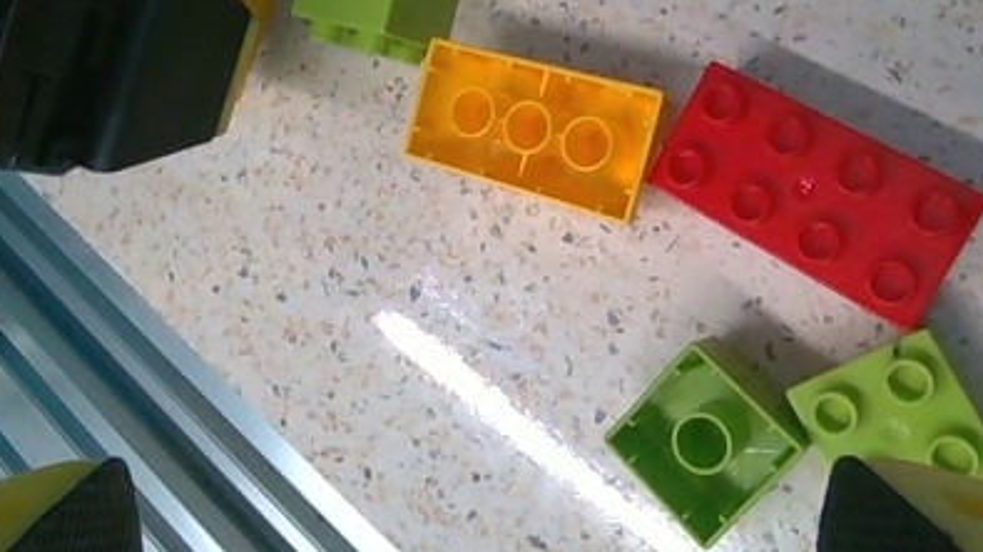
Suppose the gripper grabbed at its current spot and missed the red brick at (822, 192); from the camera's view, was the miss to the left or right of the red brick at (822, 192)? Left
Looking from the camera, should the label 'the red brick at (822, 192) is on the right of the orange brick at (536, 128)' be rejected? No
